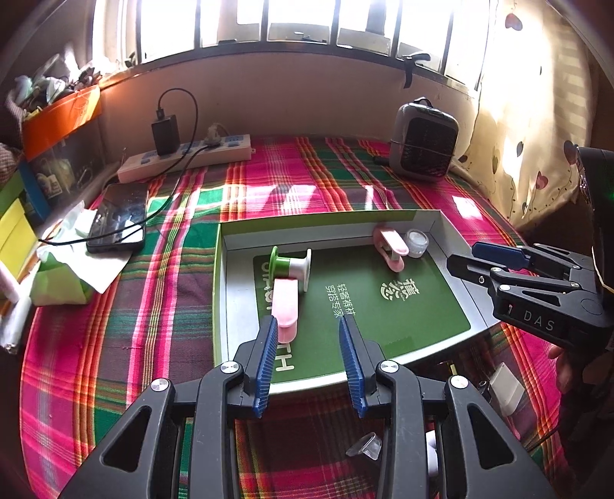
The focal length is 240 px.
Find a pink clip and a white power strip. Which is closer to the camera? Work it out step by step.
Pink clip: pixel (387, 240), depth ≈ 21.6 cm
White power strip: pixel (235, 147), depth ≈ 35.2 cm
Depths: 21.6 < 35.2
Closer to the camera: pink clip
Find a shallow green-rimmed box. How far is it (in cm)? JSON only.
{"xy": [421, 311], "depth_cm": 19.2}
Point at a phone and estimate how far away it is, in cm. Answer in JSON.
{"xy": [122, 207], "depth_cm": 23.8}
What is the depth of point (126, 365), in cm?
13.6
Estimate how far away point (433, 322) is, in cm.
18.5
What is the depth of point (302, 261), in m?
0.19
